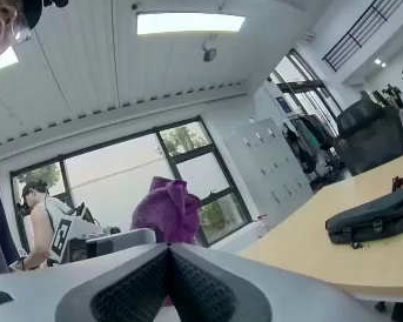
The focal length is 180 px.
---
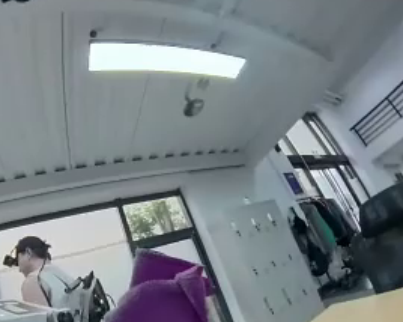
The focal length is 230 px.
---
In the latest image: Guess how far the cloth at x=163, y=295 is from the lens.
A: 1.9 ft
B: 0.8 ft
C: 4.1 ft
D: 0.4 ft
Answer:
D: 0.4 ft
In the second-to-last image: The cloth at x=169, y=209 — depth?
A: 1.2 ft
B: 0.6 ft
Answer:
B: 0.6 ft
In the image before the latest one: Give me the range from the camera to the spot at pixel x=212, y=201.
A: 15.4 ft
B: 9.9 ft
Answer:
B: 9.9 ft
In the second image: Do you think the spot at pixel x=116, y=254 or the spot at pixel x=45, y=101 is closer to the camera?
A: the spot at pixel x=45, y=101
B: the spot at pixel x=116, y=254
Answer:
A: the spot at pixel x=45, y=101
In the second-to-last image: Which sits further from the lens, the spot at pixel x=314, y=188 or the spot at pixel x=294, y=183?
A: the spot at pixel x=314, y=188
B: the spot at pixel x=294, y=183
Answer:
A: the spot at pixel x=314, y=188
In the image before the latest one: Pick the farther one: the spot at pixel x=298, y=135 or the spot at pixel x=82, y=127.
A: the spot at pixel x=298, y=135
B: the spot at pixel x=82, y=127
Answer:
A: the spot at pixel x=298, y=135
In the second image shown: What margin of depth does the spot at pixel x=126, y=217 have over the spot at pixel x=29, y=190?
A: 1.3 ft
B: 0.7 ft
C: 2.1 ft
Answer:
C: 2.1 ft
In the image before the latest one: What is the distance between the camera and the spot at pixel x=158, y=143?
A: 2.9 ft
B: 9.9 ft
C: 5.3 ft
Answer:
B: 9.9 ft
